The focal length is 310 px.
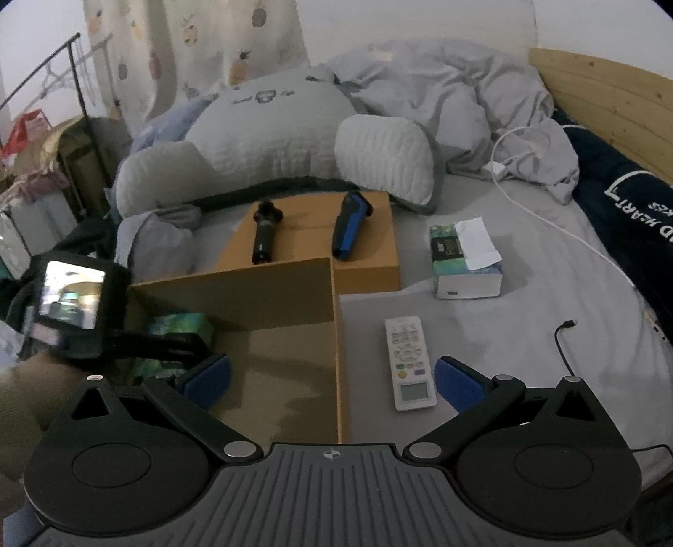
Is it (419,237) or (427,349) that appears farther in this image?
(419,237)

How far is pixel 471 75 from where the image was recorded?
2.547ft

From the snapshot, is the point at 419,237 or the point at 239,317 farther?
the point at 419,237

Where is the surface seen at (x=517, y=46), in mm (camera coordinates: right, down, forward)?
(783, -999, 883)

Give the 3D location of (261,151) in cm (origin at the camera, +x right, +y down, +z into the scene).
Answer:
(-15.3, -28.1, 62.5)

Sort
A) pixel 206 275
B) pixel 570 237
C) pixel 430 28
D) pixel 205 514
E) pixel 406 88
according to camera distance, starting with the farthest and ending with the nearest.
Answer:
1. pixel 430 28
2. pixel 406 88
3. pixel 570 237
4. pixel 206 275
5. pixel 205 514

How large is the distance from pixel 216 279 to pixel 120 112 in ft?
4.788

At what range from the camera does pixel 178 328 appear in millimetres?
368

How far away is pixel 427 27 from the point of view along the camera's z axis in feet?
2.981

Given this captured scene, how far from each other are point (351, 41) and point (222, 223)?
3.056 feet

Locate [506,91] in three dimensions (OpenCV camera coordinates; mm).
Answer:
(540, -594, 744)

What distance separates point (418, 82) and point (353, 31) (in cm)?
49.8

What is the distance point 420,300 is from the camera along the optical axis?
42.3 centimetres

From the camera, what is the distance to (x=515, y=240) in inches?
19.33

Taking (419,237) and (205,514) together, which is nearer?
(205,514)

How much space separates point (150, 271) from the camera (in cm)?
47.5

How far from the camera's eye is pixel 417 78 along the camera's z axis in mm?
745

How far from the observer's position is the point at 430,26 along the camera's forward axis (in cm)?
90.3

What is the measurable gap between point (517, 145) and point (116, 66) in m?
1.683

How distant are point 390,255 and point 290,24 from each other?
1137 millimetres

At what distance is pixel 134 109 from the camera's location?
44.03 inches

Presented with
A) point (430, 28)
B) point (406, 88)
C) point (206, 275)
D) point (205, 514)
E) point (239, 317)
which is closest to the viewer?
point (205, 514)

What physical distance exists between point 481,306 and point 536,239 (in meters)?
0.220
